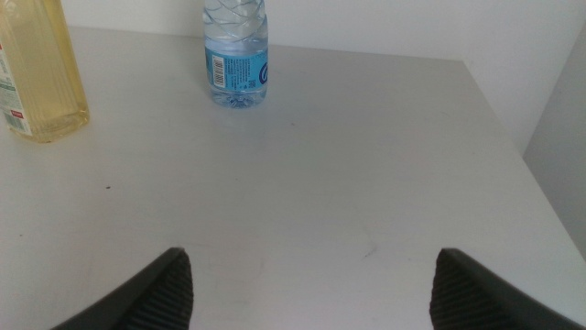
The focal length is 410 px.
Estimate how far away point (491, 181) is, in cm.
38.0
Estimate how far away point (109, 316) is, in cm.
8.0
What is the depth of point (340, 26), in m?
0.595
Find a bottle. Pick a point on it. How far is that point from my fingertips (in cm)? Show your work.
Where the fingertips would meet: pixel (312, 278), depth: about 11.9 cm
Bottle: pixel (234, 17), depth: about 40.4 cm
Forward = object depth - fingertip depth = 40.4 - 11.9 = 28.5 cm
Right of the fingertips: about -5.8 cm
Down from the fingertips: about -17.7 cm
Distance = sqrt(forward^2 + right^2 + down^2) = sqrt(28.5^2 + (-5.8)^2 + (-17.7)^2) = 34.0 cm
